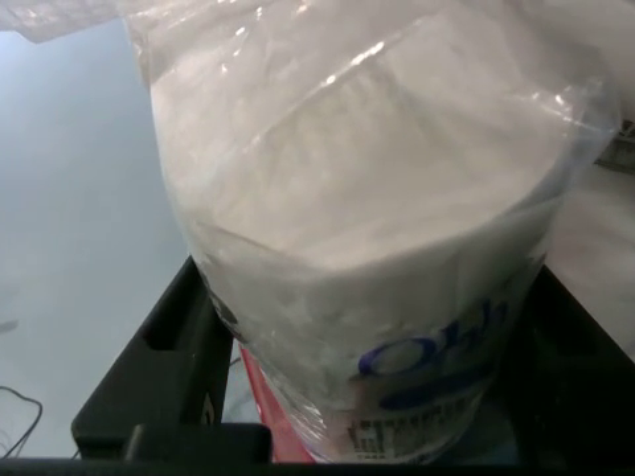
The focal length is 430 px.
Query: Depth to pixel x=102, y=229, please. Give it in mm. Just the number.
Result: 1421
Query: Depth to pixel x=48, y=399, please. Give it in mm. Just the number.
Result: 1114
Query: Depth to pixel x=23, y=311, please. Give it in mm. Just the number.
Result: 1262
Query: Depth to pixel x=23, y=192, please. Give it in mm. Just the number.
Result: 1531
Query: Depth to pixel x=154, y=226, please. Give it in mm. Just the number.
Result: 1426
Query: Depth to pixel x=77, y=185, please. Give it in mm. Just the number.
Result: 1535
